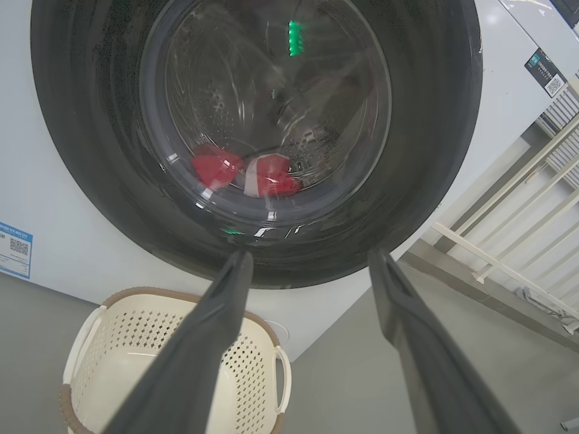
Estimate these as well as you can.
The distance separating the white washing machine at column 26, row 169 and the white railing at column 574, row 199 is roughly 199.2 centimeters.
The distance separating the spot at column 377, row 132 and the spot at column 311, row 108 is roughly 11.1 centimeters.
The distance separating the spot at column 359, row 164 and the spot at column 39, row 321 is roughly 58.1 centimeters.
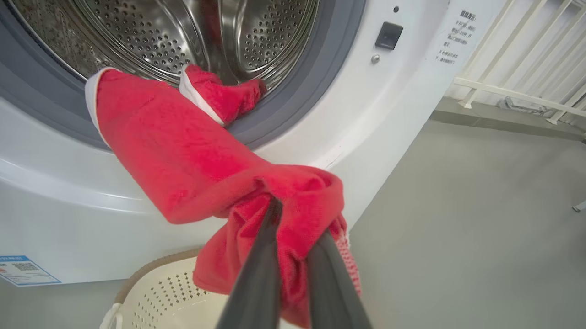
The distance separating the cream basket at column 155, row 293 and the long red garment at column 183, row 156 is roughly 31.2 centimeters.
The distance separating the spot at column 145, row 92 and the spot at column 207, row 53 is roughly 36.3 centimeters.
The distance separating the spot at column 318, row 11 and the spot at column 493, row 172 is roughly 127.0 centimeters.
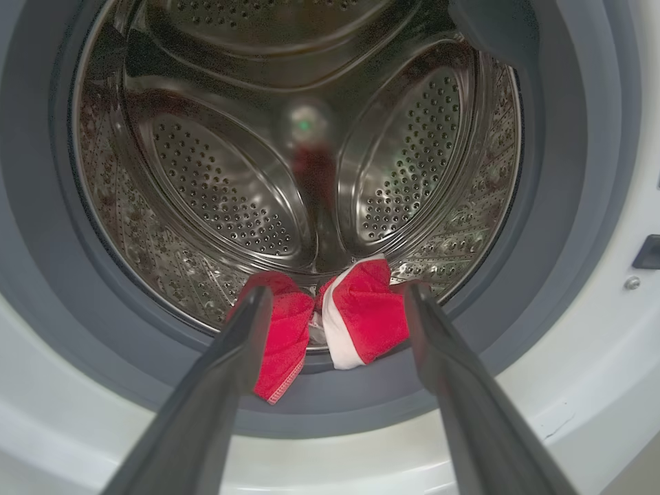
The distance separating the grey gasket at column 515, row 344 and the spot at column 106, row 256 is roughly 29.0 centimeters.
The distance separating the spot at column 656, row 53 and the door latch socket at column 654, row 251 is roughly 10.9 centimeters.
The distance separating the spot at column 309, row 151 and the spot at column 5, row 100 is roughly 38.5 centimeters.
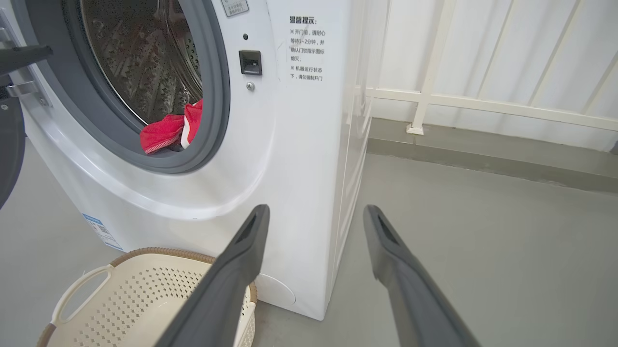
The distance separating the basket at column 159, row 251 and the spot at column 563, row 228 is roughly 110.7 centimeters.
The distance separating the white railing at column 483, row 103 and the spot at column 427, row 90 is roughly 23.2 centimeters.
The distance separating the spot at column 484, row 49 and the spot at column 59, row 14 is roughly 124.6 centimeters.
